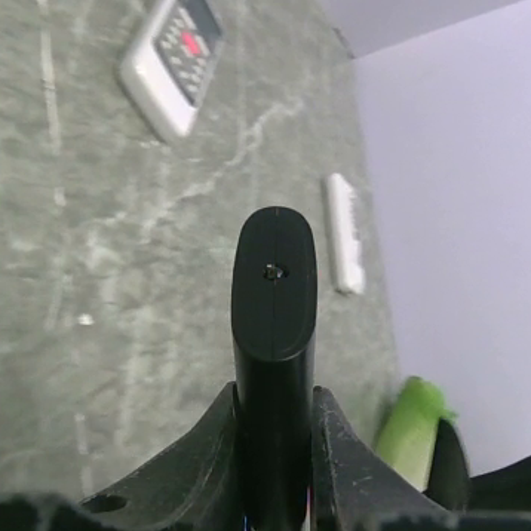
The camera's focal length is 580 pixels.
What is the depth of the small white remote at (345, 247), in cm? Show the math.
Real size ≈ 13.5 cm
Edges: (339, 173), (350, 293)
Apparent size = sqrt((350 - 339)^2 + (293 - 173)^2) = 121 px
Distance from the camera = focal length * real size / apparent size = 580 * 13.5 / 121 = 64.7 cm
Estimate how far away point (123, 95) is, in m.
0.320
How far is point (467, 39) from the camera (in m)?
0.836
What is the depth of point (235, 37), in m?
0.477
